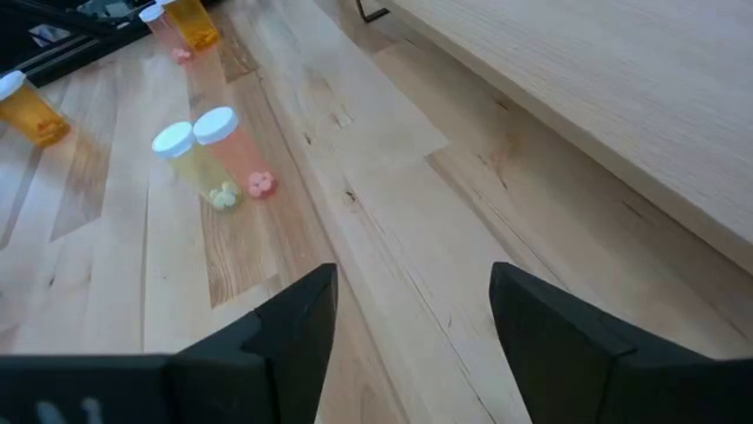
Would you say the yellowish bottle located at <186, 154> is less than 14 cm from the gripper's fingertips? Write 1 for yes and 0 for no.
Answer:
0
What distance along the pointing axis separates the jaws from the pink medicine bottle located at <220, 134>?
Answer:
12.9 cm
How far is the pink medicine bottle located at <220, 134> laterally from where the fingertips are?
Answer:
10.6 cm left
